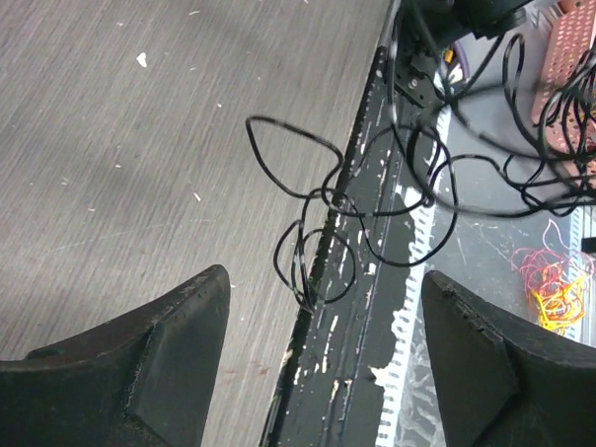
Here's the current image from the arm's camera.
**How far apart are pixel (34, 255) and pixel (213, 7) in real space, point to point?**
approx. 9.3 inches

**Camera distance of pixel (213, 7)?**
approx. 14.1 inches

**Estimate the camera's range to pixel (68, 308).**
approx. 10.6 inches

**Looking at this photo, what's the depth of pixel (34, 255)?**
approx. 10.4 inches

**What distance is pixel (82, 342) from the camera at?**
approx. 3.3 inches

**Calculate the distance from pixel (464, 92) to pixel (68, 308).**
approx. 19.9 inches

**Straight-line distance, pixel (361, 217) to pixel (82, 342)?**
approx. 13.7 inches

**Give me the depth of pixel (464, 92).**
approx. 21.5 inches

